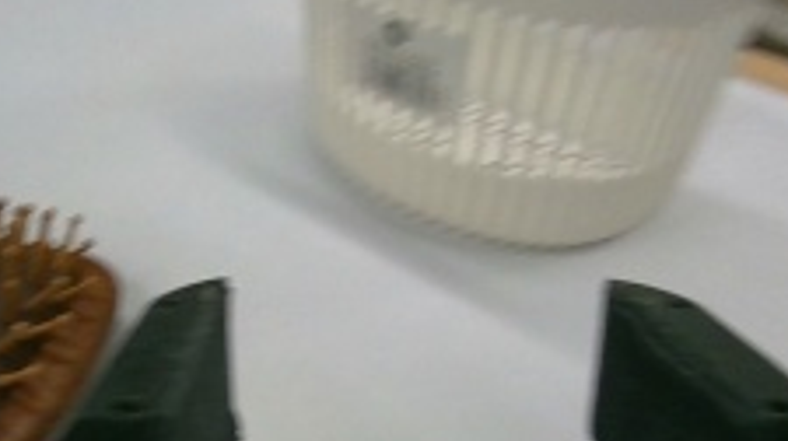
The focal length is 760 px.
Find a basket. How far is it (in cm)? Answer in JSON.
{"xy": [537, 1], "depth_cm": 20.0}
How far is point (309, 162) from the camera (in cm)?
29.7
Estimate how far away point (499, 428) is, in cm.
20.4
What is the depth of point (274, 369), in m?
0.217
